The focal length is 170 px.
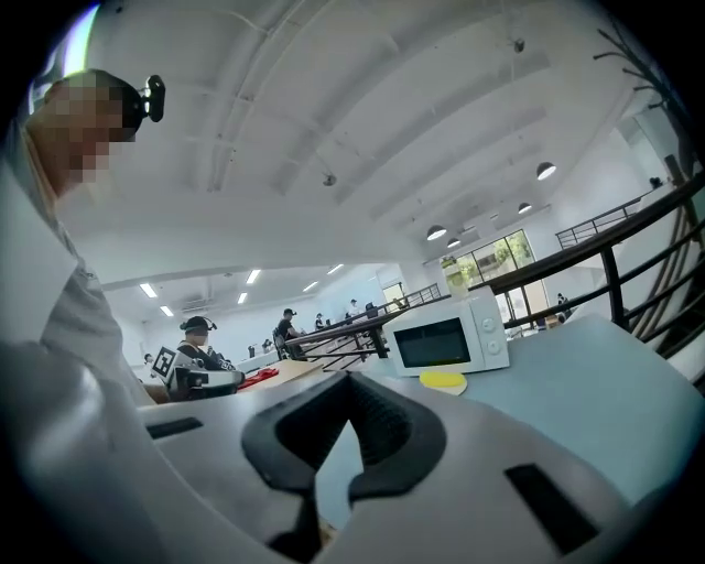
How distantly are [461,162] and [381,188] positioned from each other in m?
2.171

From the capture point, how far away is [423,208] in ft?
16.330

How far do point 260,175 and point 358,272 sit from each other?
172.45 inches

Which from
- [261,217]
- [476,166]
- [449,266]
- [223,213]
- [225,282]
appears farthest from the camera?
[225,282]

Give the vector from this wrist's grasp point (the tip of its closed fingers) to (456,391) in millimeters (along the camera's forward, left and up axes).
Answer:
(305, -326, -265)

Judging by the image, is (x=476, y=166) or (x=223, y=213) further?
(x=476, y=166)

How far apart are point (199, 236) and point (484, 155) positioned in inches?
239.41

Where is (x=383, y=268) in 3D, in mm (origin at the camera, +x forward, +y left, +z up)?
(5808, -1121, 691)

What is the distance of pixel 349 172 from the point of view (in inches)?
120.25

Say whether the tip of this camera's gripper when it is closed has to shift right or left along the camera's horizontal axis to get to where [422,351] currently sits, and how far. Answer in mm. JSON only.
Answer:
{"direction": "right", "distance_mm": 276}

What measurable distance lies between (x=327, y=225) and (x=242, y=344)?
17.543ft

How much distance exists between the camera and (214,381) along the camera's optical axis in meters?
0.225

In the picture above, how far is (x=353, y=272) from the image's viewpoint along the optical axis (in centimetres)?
609.8

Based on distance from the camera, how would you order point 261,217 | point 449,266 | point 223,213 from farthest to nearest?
point 261,217 > point 223,213 > point 449,266

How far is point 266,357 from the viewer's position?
452.4cm

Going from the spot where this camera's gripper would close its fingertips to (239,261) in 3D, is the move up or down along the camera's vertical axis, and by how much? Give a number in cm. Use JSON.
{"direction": "up", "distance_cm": 40.7}

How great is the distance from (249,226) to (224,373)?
260.6 centimetres

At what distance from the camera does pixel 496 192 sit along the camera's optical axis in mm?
4282

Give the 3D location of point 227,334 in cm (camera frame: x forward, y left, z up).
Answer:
(514.1, 455.8, -170.2)

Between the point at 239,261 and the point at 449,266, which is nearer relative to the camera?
the point at 449,266

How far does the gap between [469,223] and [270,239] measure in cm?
691.2

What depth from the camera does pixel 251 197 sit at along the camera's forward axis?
233.5cm

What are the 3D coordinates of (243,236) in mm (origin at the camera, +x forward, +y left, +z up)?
(2112, 1570, 748)

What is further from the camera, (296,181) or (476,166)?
(476,166)

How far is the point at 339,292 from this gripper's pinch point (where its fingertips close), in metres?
6.142

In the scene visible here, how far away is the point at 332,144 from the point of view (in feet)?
7.405

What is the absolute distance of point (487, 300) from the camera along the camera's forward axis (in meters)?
0.417
